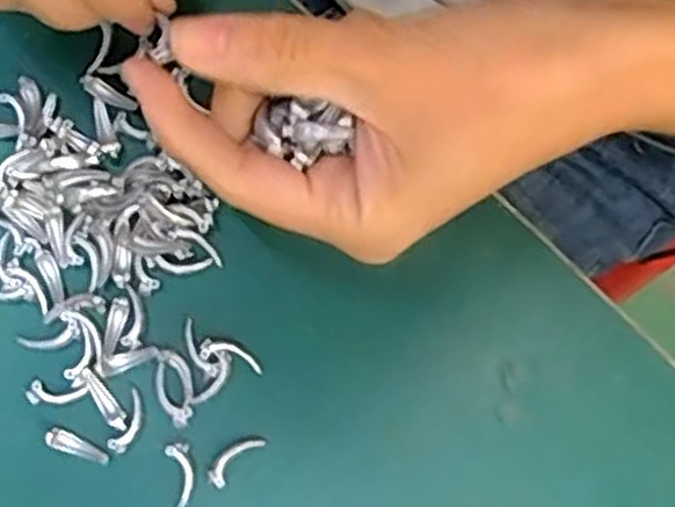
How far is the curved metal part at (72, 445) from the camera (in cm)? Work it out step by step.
Edge pixels: (44, 434), (109, 459)
True size ≈ 2.1 cm
Apparent size = sqrt((109 - 44)^2 + (459 - 434)^2) = 70 px
Focal length ≈ 860 px
Distance from the camera = focal length * true size / apparent size = 860 * 2.1 / 70 = 25.8 cm
